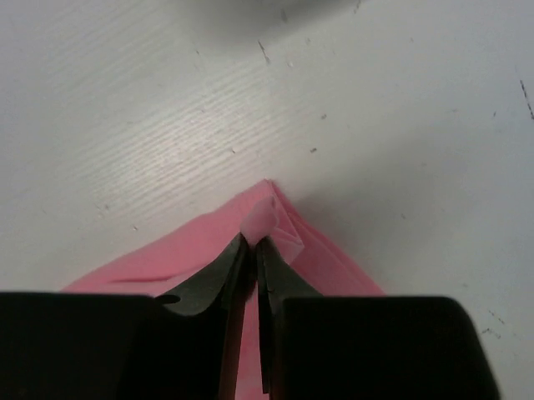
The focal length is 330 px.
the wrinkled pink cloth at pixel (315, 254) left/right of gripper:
right
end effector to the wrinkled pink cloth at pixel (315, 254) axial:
0.03 metres
